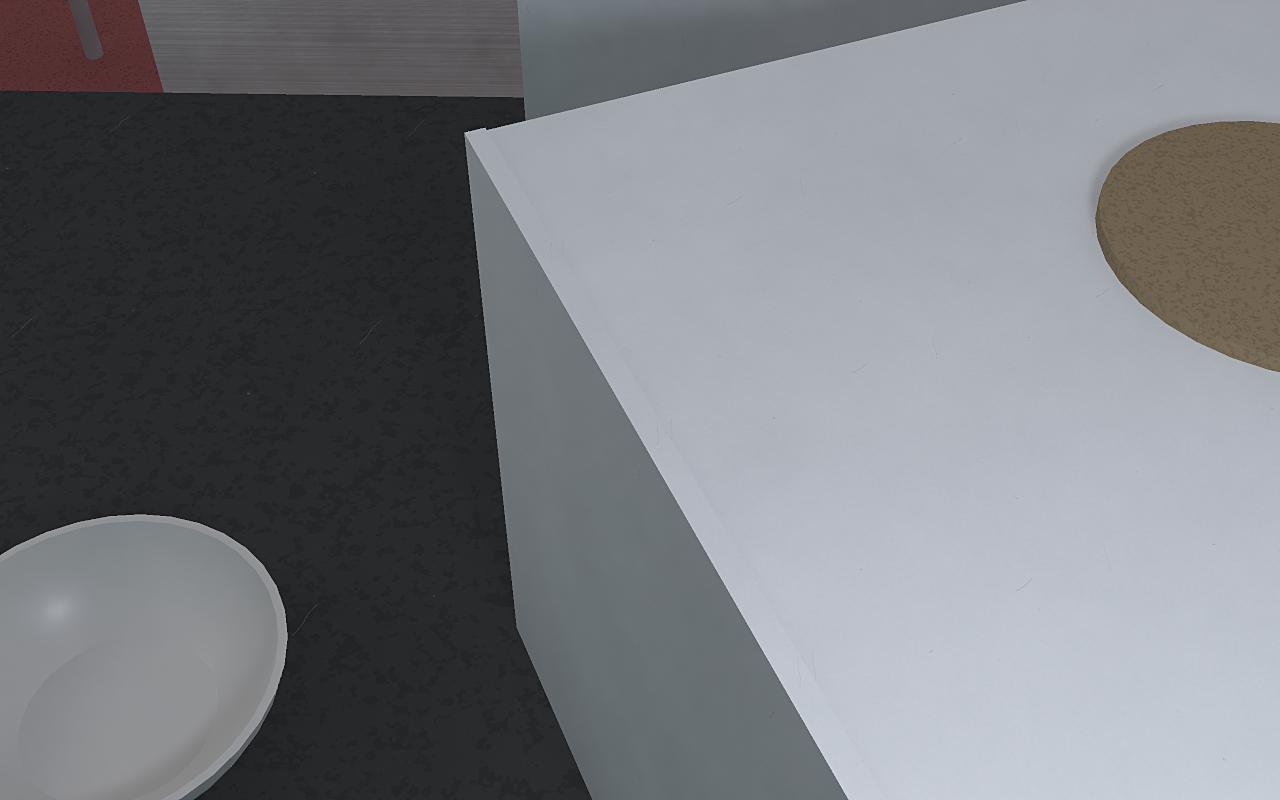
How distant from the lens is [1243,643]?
255 millimetres

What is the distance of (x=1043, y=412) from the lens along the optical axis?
29.4 centimetres

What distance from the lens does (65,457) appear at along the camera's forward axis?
574 mm

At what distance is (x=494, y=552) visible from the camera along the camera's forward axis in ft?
1.772

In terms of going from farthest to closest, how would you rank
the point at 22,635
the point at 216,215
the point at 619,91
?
the point at 216,215
the point at 619,91
the point at 22,635

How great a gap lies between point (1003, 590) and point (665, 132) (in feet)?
0.511

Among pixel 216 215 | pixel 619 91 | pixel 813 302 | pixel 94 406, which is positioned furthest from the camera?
pixel 216 215

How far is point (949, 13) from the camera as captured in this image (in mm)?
485

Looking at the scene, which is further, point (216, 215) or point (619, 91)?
point (216, 215)

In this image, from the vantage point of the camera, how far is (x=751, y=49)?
0.522 metres

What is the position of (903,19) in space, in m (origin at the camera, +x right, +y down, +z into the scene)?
(0.091, -0.131, 0.493)

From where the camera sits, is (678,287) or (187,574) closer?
(678,287)

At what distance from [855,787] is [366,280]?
0.460 m

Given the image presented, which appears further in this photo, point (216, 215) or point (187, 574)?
point (216, 215)

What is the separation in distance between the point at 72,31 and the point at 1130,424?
2.435 meters

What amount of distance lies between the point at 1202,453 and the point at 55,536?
0.383m

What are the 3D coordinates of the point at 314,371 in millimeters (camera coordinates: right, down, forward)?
(-139, -12, 608)

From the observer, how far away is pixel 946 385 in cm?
30.0

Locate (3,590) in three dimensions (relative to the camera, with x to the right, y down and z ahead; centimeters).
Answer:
(-22.0, 6.6, 49.3)

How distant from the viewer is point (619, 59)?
54.5cm

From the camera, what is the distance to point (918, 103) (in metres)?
0.372

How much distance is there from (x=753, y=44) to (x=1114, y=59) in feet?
0.537

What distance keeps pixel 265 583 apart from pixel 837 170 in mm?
250
